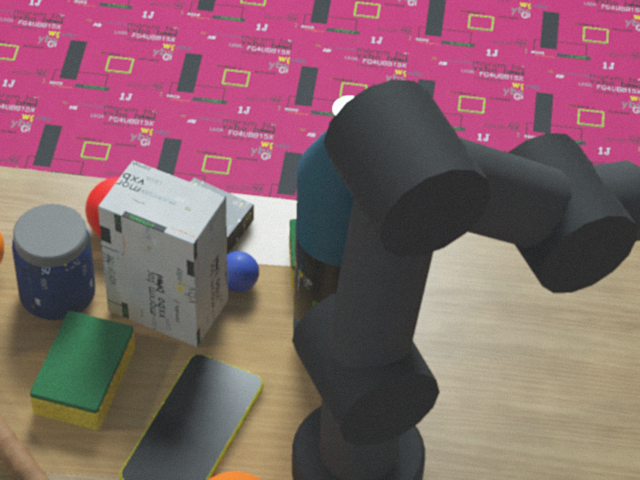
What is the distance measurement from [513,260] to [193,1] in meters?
1.472

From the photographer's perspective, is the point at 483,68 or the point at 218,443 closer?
the point at 218,443

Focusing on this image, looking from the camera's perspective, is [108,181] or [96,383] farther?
[108,181]

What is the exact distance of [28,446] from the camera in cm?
178.5

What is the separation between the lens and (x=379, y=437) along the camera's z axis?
165.0 centimetres

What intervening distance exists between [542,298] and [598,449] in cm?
18.1

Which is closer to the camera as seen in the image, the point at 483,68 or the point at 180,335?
the point at 180,335

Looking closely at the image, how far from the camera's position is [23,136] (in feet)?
10.117

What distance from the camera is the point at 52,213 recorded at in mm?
1839

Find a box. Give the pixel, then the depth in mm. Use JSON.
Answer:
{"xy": [164, 252], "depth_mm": 1773}

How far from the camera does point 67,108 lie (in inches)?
123.04

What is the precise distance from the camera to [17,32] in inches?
127.29

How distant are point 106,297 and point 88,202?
97mm

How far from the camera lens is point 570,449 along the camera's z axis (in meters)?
1.799

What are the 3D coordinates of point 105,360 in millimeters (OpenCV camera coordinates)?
(-199, 112, 1808)

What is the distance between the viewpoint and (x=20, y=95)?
10.305 feet

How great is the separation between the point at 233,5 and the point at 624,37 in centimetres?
65.9

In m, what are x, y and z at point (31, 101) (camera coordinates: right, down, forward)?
(-0.464, -0.223, 3.133)

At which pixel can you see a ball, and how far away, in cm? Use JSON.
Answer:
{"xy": [242, 271], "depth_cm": 187.8}
